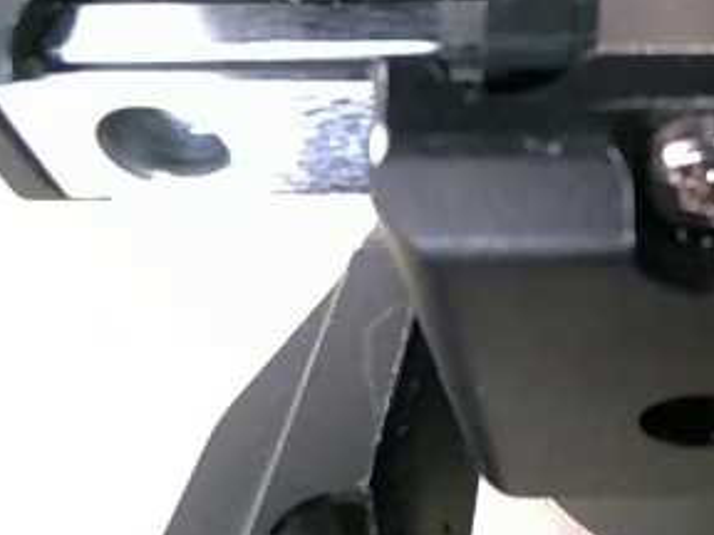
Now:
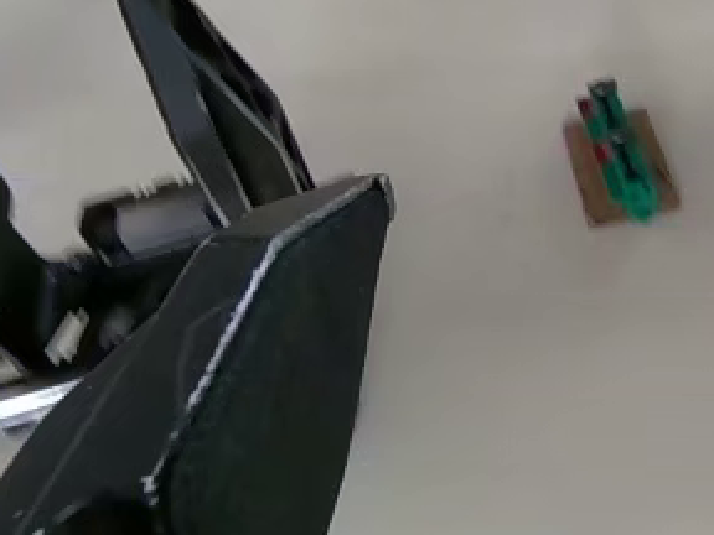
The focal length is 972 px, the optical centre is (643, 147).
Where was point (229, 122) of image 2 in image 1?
moved
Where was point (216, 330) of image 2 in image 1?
on the gripper
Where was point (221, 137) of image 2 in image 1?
moved
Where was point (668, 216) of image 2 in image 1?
out of view
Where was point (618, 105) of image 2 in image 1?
out of view
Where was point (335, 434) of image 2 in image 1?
on the gripper
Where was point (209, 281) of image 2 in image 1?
on the gripper
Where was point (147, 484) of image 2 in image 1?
on the gripper
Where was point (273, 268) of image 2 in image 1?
on the gripper
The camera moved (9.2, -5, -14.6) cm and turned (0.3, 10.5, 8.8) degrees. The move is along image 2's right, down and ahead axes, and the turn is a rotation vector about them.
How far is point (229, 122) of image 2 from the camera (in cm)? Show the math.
Match in image 1: it moved, so can't triangulate
Depth ≈ 15.3 cm
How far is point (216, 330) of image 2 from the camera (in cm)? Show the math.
Match in image 1: it moves with the camera, so can't triangulate
Depth ≈ 6.6 cm
